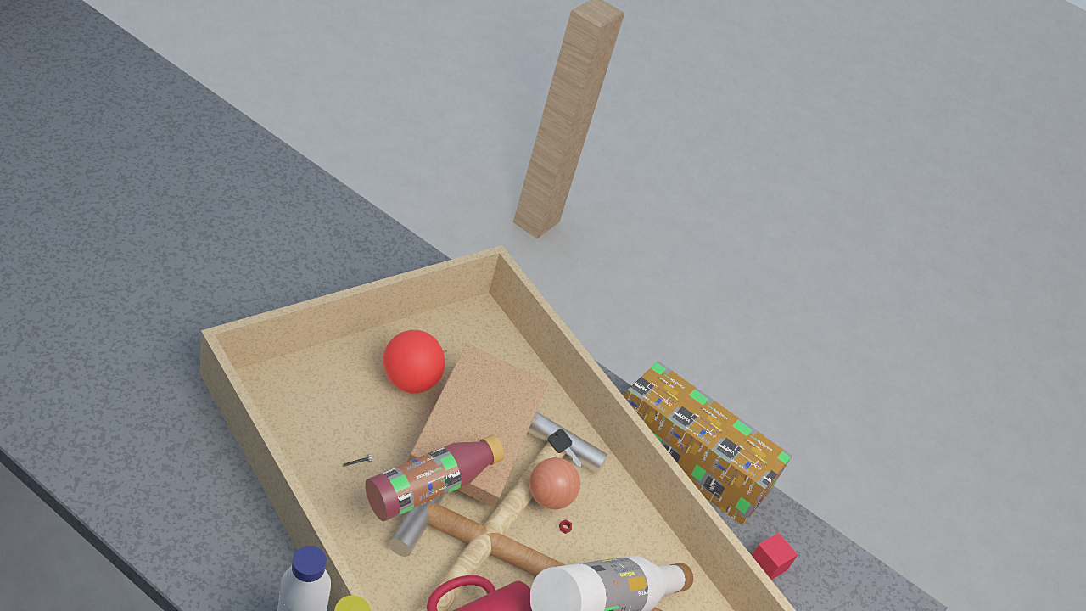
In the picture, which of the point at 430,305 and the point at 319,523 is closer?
the point at 319,523

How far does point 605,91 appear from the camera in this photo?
3.626 meters

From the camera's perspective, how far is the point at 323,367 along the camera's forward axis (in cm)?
136.5

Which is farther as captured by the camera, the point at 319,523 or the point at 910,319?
the point at 910,319

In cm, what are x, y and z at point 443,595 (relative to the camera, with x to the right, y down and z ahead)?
(-10.0, 29.1, 115.5)

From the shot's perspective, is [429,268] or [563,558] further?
[429,268]

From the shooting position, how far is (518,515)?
126.4cm

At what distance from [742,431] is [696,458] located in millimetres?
63

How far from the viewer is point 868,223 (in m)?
3.445

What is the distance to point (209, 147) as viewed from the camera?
159.8 centimetres

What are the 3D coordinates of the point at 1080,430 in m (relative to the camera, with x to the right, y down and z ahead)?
(1.407, 0.328, 3.012)

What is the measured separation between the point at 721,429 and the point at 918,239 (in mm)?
2322

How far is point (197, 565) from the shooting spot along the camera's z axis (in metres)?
1.155

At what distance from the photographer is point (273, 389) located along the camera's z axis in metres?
1.327

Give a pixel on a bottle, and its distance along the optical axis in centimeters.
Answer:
(305, 582), 103.7 centimeters

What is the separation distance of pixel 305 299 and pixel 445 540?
382 millimetres

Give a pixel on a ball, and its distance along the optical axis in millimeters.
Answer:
(555, 483), 1241 millimeters

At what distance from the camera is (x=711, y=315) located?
9.857 ft

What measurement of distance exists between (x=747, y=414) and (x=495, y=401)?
1.578 metres
